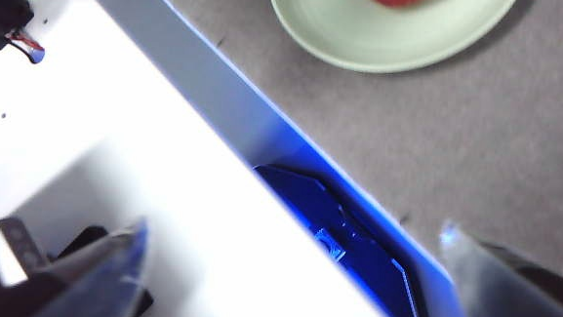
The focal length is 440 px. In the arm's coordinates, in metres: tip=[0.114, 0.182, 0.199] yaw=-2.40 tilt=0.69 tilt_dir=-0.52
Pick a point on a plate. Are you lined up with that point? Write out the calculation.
Plate: pixel (331, 3)
Spot straight below the gripper: (396, 269)
Gap right in the picture: about -0.020 m
Gap up in the picture: about 0.205 m
Picture right, in the arm's axes = (cos(yaw), sin(yaw)) = (cos(-2.40), sin(-2.40)) = (-0.737, -0.675)
Picture up, in the arm's axes = (-sin(yaw), cos(yaw)) = (0.675, -0.737)
Move = gap right * picture right + gap up * picture up = -0.020 * (-0.737, -0.675) + 0.205 * (0.675, -0.737) = (0.153, -0.138) m
New position = tip + move = (0.114, 0.182) + (0.153, -0.138) = (0.267, 0.044) m
Distance to move = sqrt(0.153^2 + (-0.138)^2) = 0.206 m
Lined up (within 0.02 m)? 0.206 >= 0.02, so no
